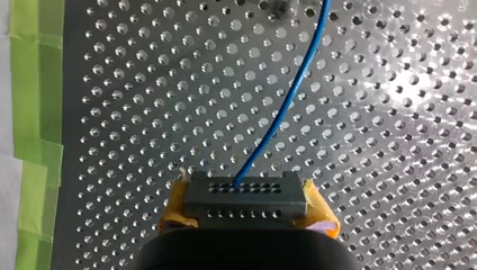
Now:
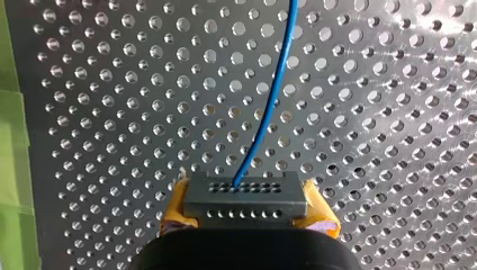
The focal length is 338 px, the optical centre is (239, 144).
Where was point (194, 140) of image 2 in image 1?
hidden
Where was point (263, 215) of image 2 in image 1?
moved
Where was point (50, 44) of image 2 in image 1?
[93, 112]
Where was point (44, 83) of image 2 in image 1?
[83, 140]
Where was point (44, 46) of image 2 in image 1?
[88, 113]
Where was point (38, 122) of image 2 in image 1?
[72, 169]
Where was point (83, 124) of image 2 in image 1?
[109, 174]
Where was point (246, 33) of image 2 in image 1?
[247, 123]
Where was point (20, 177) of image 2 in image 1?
[47, 210]
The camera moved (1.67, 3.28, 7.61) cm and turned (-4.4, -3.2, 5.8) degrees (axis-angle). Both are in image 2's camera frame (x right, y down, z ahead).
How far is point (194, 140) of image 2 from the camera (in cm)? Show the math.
In image 1: hidden, so can't triangulate
Estimated depth ≈ 27.0 cm
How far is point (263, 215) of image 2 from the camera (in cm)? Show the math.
In image 1: it moved, so can't triangulate
Estimated depth ≈ 11.0 cm
